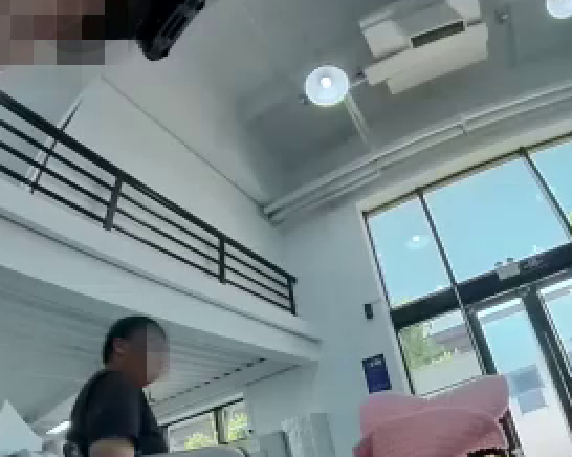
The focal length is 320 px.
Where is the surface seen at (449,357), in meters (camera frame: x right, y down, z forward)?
(1.827, 1.434, 3.042)

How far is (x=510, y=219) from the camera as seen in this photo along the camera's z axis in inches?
136.69

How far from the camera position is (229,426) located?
4.13m

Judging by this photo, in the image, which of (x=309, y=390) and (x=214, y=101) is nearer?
(x=309, y=390)

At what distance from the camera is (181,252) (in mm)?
3351

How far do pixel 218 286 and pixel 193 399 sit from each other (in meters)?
2.63

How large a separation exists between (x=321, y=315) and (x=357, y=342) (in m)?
0.66

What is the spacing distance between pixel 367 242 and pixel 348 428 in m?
2.43

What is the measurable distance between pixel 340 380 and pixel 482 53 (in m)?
4.59

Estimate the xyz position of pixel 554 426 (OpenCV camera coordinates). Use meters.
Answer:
(2.714, 1.973, 1.995)

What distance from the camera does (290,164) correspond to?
521.0 centimetres

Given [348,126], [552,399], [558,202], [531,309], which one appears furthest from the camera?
[348,126]

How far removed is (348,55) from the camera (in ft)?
13.21

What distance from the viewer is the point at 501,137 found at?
3833 millimetres

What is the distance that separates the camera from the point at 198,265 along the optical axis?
341.7 cm

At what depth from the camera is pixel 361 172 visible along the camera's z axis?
14.676 feet

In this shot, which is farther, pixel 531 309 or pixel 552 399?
pixel 531 309

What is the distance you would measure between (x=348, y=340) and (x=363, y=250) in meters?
1.24

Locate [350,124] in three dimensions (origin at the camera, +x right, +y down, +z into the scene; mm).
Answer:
(875, -1541, 4709)

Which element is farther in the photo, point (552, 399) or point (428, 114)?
point (428, 114)

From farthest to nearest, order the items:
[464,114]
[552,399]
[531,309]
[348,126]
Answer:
[348,126], [464,114], [531,309], [552,399]

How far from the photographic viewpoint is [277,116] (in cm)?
461.6

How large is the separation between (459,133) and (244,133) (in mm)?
3001
